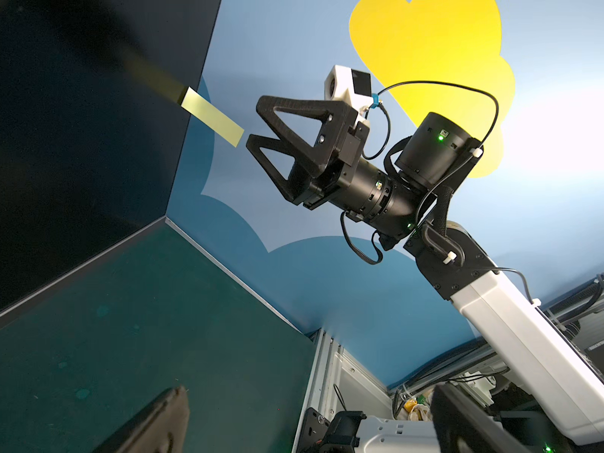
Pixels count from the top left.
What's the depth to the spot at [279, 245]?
Depth: 25.3 inches.
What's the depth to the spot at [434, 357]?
Depth: 26.4 inches.
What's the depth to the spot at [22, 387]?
Depth: 11.7 inches.
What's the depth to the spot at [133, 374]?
Depth: 14.6 inches.
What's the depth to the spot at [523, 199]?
Depth: 18.9 inches.
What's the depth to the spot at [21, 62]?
Depth: 4.9 inches.
